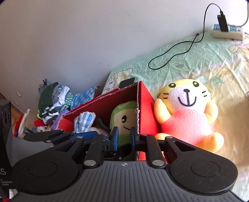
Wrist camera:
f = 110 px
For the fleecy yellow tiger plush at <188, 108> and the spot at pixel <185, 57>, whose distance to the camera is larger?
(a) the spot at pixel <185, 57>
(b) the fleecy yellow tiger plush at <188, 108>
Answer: a
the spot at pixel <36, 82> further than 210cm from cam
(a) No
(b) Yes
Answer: a
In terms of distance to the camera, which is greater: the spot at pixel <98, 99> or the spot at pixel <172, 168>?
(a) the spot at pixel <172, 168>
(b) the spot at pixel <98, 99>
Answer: b
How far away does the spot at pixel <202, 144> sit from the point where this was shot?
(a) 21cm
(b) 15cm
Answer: b
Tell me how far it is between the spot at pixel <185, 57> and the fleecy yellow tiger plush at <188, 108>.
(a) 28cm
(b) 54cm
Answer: a
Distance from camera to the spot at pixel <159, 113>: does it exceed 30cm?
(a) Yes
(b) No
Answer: b
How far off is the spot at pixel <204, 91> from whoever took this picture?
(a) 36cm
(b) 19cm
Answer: b
